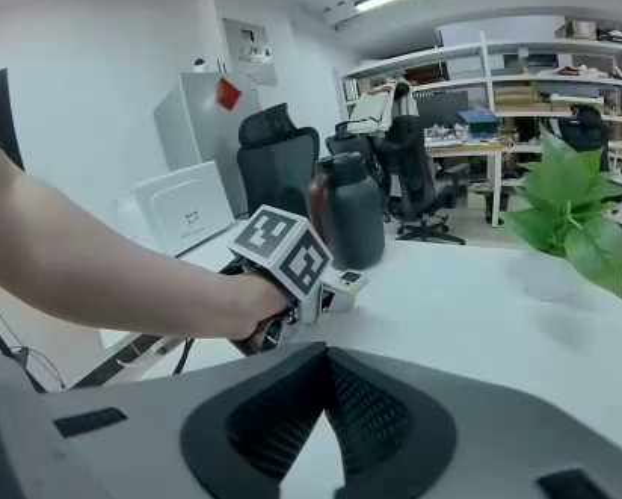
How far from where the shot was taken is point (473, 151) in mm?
1549

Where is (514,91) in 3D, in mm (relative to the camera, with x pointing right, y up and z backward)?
(2248, 1740, -1629)

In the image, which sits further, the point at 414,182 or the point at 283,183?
the point at 414,182

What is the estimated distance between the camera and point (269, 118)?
40.96 inches

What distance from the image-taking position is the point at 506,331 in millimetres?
231

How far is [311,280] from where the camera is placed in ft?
0.786

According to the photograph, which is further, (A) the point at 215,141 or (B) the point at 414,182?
(B) the point at 414,182

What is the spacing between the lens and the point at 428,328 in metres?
0.283

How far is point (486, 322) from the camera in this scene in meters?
0.255

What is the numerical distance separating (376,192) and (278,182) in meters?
0.836

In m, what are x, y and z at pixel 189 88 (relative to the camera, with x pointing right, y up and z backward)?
(-0.642, 0.811, -0.946)

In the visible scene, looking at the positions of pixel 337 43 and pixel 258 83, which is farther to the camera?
pixel 337 43

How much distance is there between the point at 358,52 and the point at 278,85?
2.642 m

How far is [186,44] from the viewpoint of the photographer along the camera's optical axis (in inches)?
49.73

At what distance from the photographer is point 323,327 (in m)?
0.338

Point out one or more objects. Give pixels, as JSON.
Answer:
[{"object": "potted green plant", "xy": [575, 221]}]

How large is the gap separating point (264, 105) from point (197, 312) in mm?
2071

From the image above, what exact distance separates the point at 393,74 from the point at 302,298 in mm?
4398
